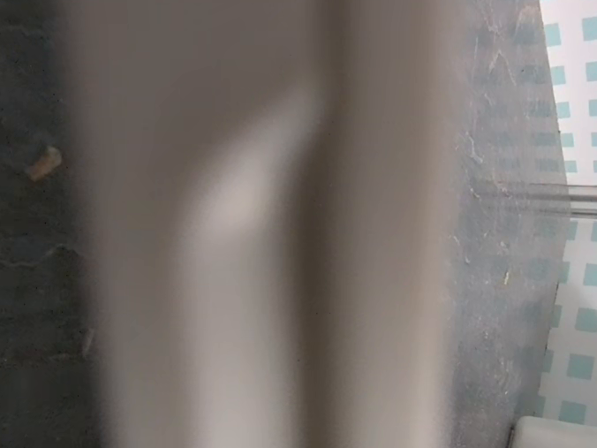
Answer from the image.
* **camera range to the spot at pixel (554, 18):** 59cm
* **line length the spot at pixel (555, 248) to the spot at pixel (26, 36):** 70cm
* **the spot at pixel (531, 358) camera range:** 66cm
* **distant one of the spot at pixel (555, 248), the spot at pixel (548, 433):** The spot at pixel (555, 248)
* **viewer distance to the spot at pixel (26, 36):** 13cm
* **the spot at pixel (559, 339) depth estimate:** 78cm
